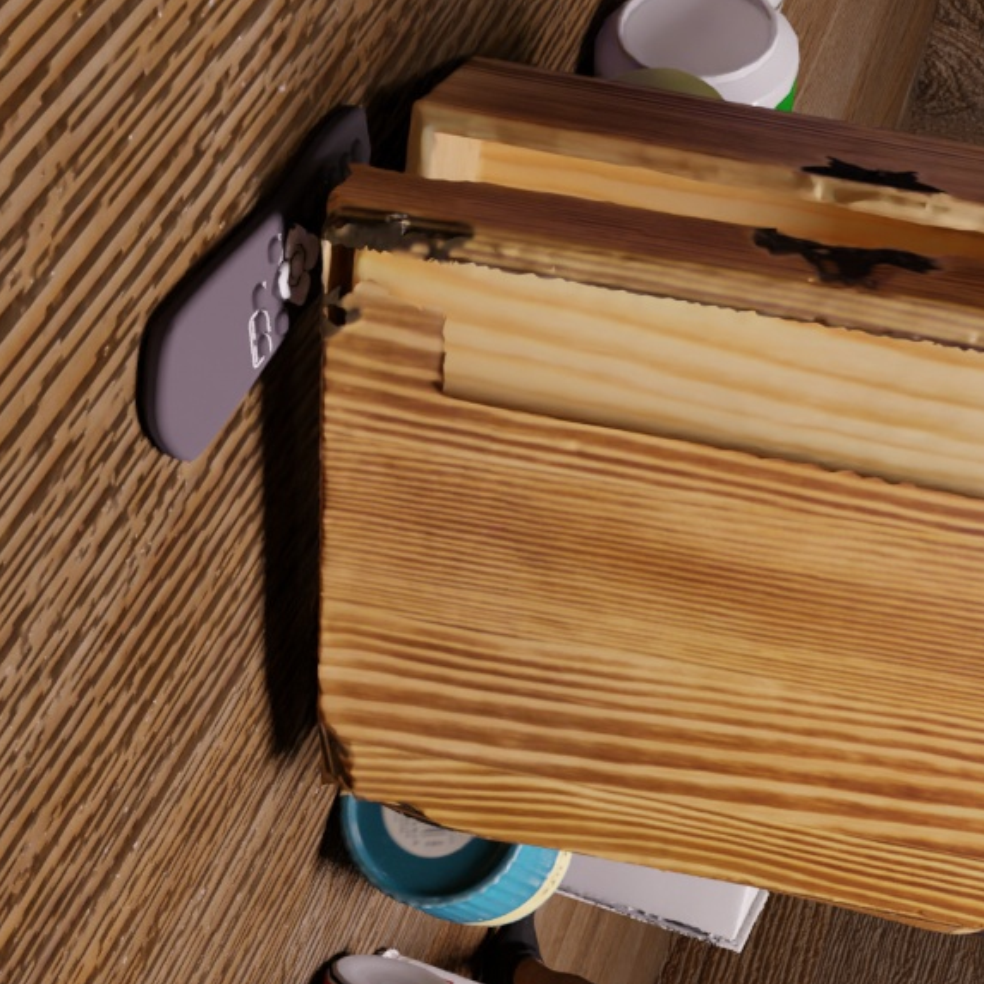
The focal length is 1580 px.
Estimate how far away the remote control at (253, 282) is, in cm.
42.3
